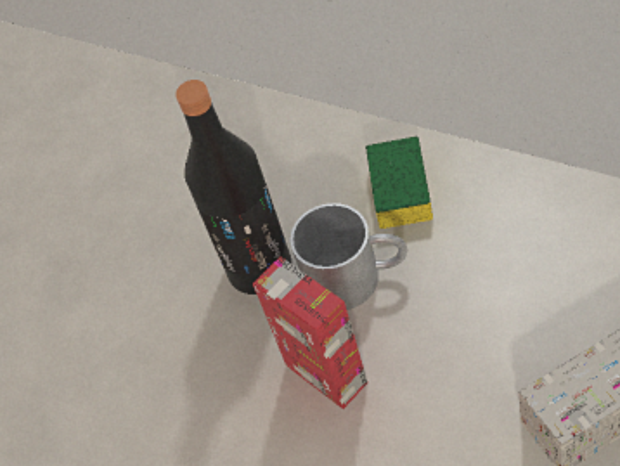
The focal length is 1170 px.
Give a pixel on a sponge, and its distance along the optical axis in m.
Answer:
(399,182), 1.313 m

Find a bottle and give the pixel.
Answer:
[229,193]

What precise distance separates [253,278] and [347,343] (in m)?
0.182

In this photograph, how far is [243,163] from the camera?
1.154m

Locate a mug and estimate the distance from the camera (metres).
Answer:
[335,245], 1.314 metres

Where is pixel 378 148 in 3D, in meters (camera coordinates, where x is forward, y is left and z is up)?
(1.346, -0.079, 0.097)

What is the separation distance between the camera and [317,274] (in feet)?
4.008

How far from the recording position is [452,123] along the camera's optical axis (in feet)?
7.876

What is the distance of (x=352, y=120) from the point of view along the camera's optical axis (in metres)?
1.427

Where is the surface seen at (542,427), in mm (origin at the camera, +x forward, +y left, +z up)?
(1099, -218, -182)

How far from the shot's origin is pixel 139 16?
2749mm

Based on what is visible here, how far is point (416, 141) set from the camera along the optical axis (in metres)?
1.342

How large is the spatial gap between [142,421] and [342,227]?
30.0cm

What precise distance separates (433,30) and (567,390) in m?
1.569

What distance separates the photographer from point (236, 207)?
117.5 centimetres

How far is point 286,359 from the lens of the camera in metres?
1.228
